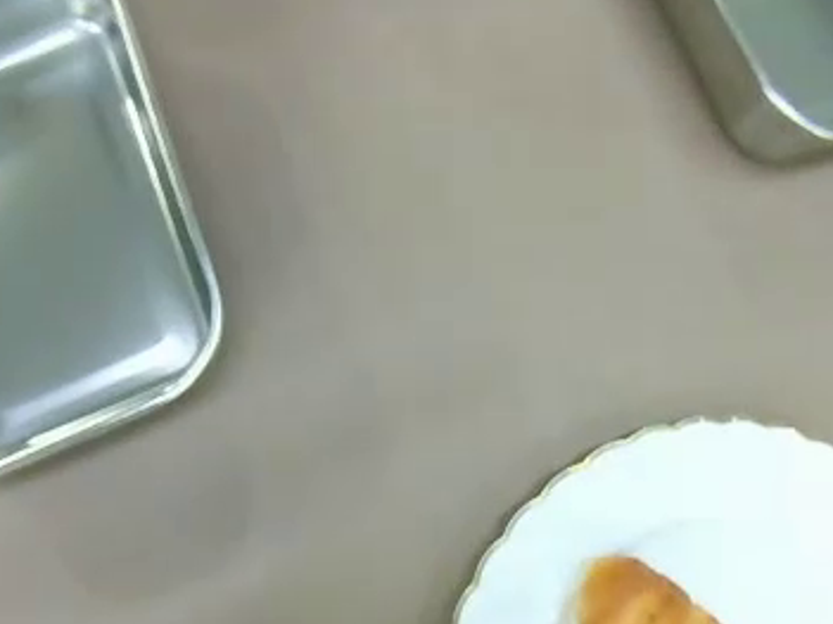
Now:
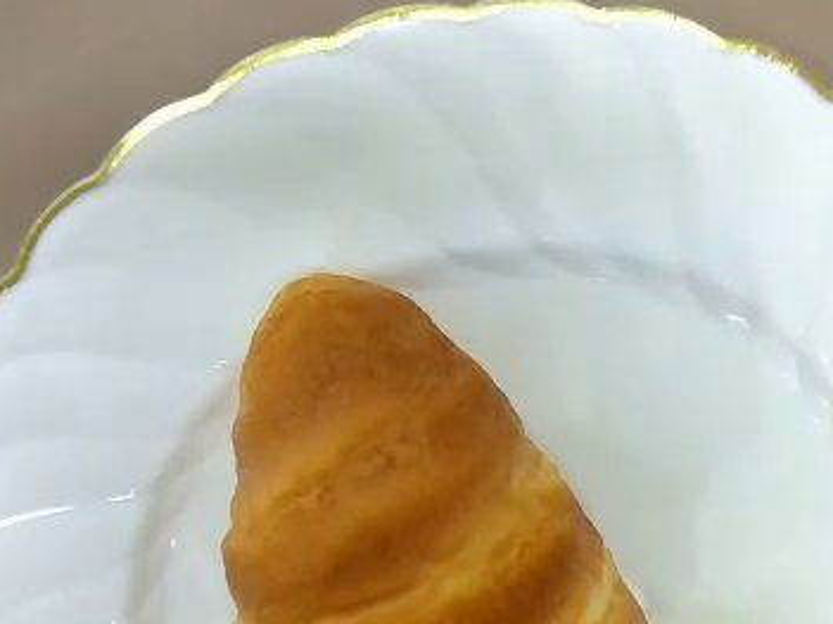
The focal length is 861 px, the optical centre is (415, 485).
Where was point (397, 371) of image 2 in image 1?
[646, 589]
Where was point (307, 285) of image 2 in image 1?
[600, 567]
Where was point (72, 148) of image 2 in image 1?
[470, 533]
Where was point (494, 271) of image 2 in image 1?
[660, 542]
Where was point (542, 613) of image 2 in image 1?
out of view
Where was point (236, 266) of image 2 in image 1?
[564, 568]
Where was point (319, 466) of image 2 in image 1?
out of view
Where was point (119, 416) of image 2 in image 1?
out of view
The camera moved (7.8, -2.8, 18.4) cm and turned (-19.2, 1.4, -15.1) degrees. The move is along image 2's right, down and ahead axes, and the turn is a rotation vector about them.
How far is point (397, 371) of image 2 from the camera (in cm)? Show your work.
In image 1: (646, 589)
Lens distortion: small
With the camera's turn undone = (646, 589) rotated by (19.2, -1.4, 15.1) degrees = (628, 355)
Parallax in x = 628 - 397 = 231 px
Pixels from centre = 628 - 415 = 213 px
Depth = (focal length · move right - pixels from centre · move ahead) / parallax = (861 · 7.8 - 213 · 18.4) / 231 = (6715.8 - 3919.2) / 231 = 2796.6 / 231 = 12.1 cm
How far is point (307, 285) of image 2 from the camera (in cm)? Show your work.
In image 1: (600, 567)
Lens distortion: small
With the camera's turn undone = (600, 567) rotated by (19.2, -1.4, 15.1) degrees = (591, 322)
Parallax in x = 591 - 307 = 284 px
Pixels from centre = 591 - 415 = 176 px
Depth = (focal length · move right - pixels from centre · move ahead) / parallax = (861 · 7.8 - 176 · 18.4) / 284 = (6715.8 - 3238.4) / 284 = 3477.4 / 284 = 12.2 cm
